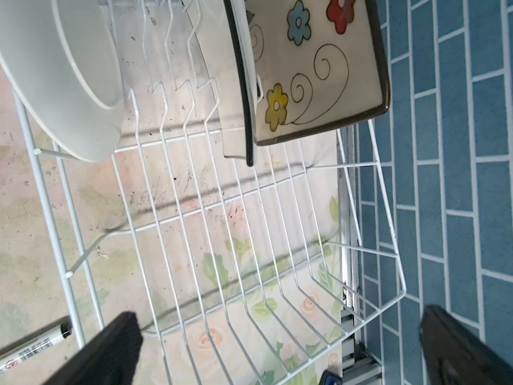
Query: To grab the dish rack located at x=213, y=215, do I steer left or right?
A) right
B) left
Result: B) left
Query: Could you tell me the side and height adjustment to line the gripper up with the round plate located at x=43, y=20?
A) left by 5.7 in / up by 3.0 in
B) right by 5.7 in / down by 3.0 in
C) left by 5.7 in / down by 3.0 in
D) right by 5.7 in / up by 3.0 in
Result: A) left by 5.7 in / up by 3.0 in
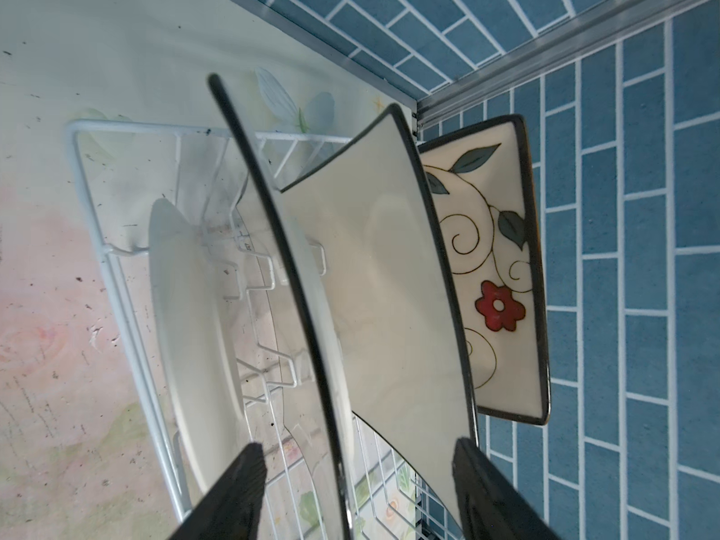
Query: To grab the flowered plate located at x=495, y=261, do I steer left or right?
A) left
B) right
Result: B) right
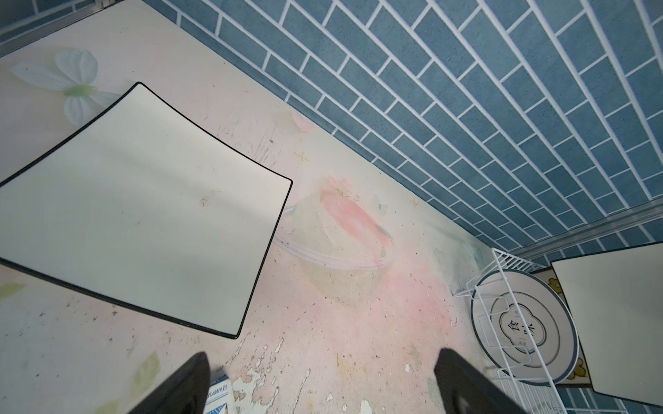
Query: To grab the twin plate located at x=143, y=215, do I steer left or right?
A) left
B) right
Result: A) left
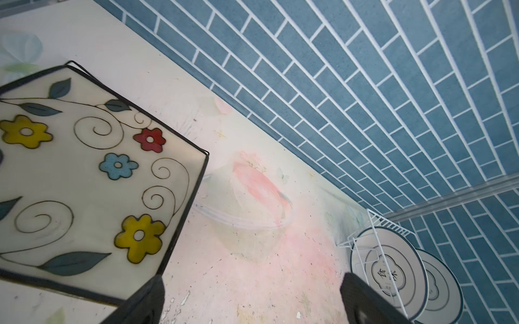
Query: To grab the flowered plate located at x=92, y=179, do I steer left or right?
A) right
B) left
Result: B) left
